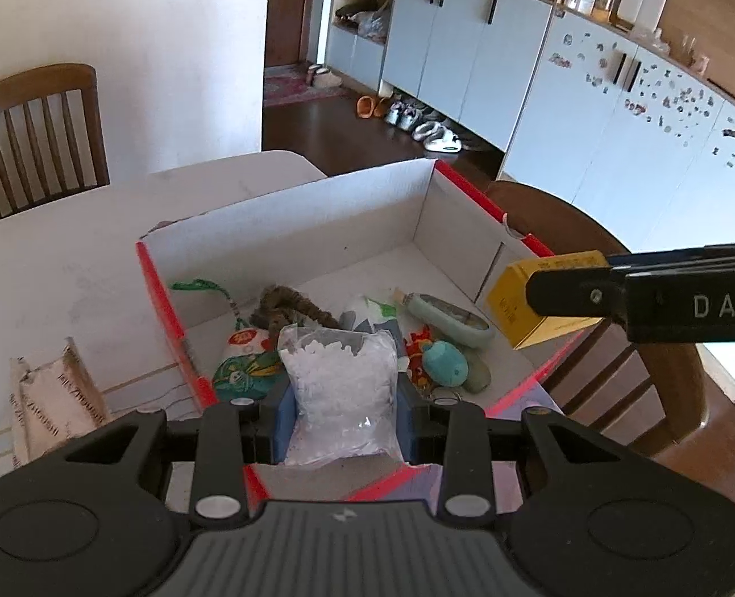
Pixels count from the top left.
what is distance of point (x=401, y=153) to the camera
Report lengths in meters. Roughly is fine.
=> It's roughly 2.15 meters from the lens.
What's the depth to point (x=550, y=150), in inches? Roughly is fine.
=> The camera is 68 inches from point (x=550, y=150).
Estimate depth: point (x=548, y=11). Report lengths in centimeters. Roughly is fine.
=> Roughly 140 centimeters.
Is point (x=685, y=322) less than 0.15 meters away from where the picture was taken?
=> Yes
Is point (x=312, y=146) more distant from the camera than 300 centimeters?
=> No
